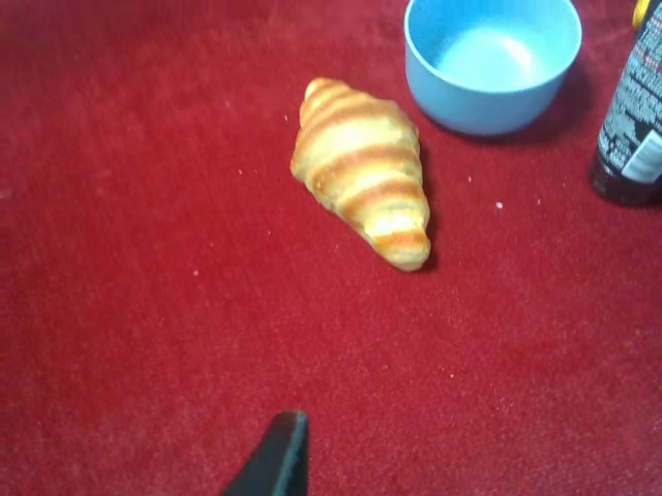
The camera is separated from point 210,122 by 424 mm.
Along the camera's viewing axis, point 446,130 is 414 mm out.
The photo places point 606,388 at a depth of 333 mm.
